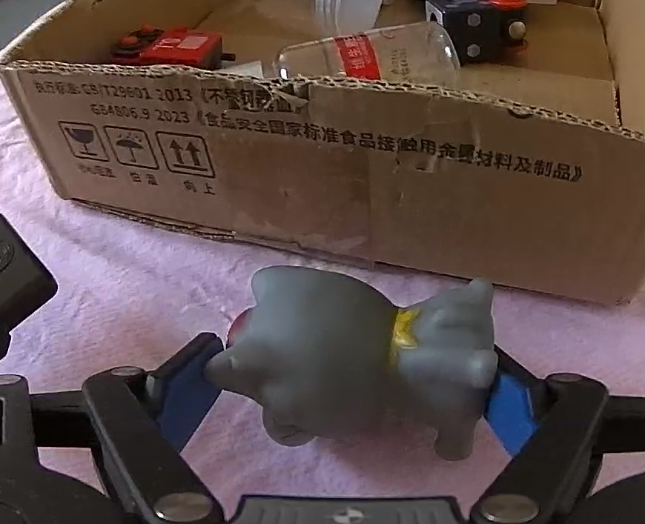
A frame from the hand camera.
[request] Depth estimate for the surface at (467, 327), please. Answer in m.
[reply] 0.126 m
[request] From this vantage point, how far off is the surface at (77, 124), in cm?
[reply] 19.0 cm
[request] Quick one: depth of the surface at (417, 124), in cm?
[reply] 14.4 cm
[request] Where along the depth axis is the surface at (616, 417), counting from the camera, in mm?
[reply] 82 mm
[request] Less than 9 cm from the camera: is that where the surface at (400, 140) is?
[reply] no
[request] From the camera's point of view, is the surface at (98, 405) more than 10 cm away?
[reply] no
